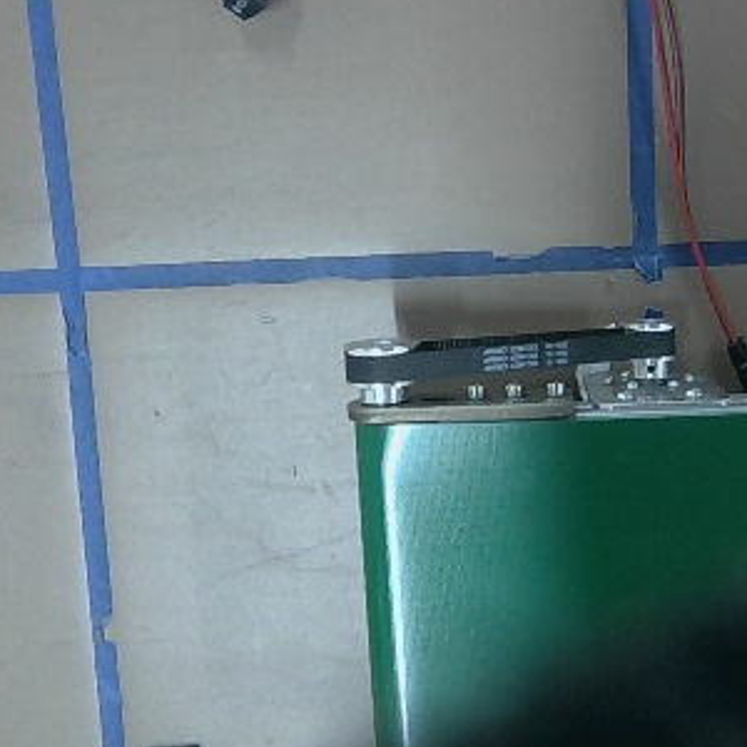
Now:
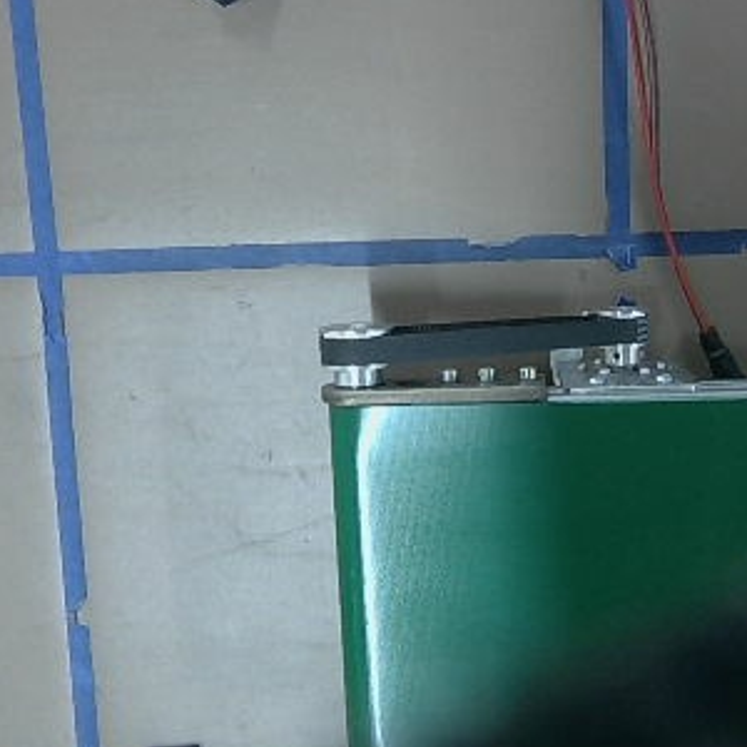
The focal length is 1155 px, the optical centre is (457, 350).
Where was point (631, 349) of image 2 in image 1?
[659, 363]
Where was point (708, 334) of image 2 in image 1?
[736, 346]
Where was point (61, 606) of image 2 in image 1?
[86, 621]
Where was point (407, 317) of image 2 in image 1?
[432, 332]
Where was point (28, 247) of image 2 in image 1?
[50, 264]
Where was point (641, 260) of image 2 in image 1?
[668, 271]
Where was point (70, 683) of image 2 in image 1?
[97, 699]
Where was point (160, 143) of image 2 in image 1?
[182, 157]
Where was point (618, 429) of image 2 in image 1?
[647, 445]
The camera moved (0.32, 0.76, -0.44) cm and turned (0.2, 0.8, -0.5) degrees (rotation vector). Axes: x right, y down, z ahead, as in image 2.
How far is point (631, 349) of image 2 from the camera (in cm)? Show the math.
In image 1: (659, 363)
Lens distortion: small
Corrected for the turn = (659, 363) rotated by (-0.2, -0.8, 0.5) degrees = (642, 369)
Shift in y = 369 - 349 = 20 px
Pixels from centre = 369 - 350 = 19 px
Depth = (focal length × move down - pixels from centre × move ahead) / shift = (1155 × 0.76 - 19 × (-0.44)) / 20 = (877.8 - (-8.36)) / 20 = 886.16 / 20 = 44.3 cm
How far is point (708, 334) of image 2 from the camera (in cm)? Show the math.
In image 1: (736, 346)
Lens distortion: small
Corrected for the turn = (736, 346) rotated by (-0.2, -0.8, 0.5) degrees = (719, 352)
Shift in y = 352 - 334 = 18 px
Pixels from centre = 352 - 350 = 2 px
Depth = (focal length × move down - pixels from centre × move ahead) / shift = (1155 × 0.76 - 2 × (-0.44)) / 18 = (877.8 - (-0.88)) / 18 = 878.68 / 18 = 48.8 cm
